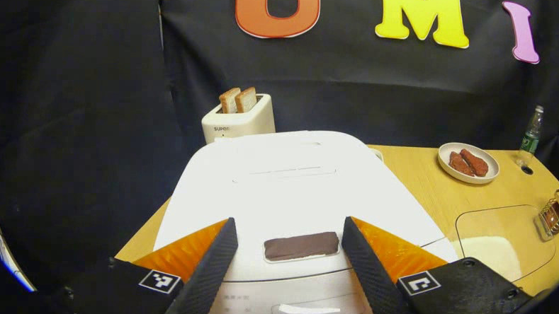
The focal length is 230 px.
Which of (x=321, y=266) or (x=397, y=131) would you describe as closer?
(x=321, y=266)

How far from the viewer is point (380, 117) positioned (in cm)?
64.6

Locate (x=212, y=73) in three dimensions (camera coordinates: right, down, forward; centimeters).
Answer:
(-22.1, -29.8, 65.5)

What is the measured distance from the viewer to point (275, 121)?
713 mm

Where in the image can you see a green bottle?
[531, 131]

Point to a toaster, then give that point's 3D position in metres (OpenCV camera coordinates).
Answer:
(238, 117), at (-0.083, -0.089, 0.440)

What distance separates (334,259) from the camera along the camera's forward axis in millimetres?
145

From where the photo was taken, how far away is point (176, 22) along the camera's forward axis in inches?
22.17

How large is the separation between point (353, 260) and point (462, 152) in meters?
0.59

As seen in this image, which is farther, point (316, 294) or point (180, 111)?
point (180, 111)

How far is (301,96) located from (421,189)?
44.9cm

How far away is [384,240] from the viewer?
12.0cm

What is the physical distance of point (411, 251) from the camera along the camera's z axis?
10.1cm

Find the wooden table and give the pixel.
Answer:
(414,173)

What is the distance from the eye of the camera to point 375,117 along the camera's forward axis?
0.65 m

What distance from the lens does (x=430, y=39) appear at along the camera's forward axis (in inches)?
18.63

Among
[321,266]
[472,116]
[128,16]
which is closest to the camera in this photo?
[321,266]

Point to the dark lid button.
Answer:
(301,246)

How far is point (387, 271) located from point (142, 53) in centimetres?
80.8

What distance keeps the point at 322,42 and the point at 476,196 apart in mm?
618

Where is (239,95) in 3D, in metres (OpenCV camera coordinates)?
(-0.088, -0.151, 0.470)

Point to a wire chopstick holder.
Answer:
[555, 214]

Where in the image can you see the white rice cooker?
[300, 179]
